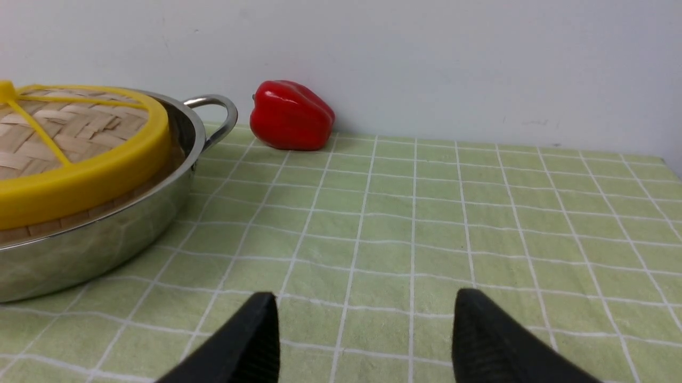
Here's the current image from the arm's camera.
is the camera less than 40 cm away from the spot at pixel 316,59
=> no
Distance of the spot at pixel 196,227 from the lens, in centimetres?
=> 40.7 cm
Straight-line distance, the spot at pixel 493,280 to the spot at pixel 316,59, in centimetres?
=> 32.1 cm
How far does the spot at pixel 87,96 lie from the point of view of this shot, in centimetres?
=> 38.6 cm
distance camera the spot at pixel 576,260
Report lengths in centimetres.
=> 38.5 cm
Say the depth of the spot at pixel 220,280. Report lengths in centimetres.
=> 35.0 cm
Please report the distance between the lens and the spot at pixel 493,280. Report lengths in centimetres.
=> 36.3 cm
